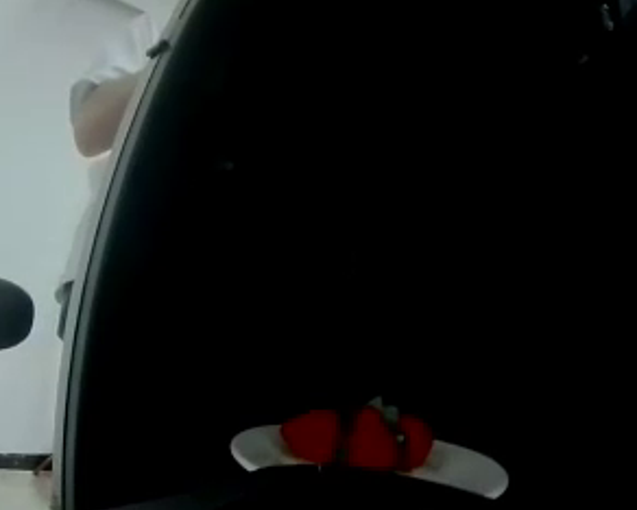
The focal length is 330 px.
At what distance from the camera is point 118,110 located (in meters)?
0.402

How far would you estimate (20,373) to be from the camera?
1.194 meters

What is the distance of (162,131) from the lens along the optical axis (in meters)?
0.191

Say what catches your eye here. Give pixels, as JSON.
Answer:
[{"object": "strawberries", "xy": [354, 436]}]

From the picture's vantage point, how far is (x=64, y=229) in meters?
1.463

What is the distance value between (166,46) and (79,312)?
0.184 metres

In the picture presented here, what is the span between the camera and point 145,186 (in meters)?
0.180

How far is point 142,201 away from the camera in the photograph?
178 mm

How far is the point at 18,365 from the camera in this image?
3.926 ft

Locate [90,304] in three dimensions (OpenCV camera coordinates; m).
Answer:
(-0.119, 0.022, 0.150)

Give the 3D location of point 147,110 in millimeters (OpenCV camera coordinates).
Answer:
(-104, -92, 187)

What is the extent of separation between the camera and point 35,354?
1.264 metres
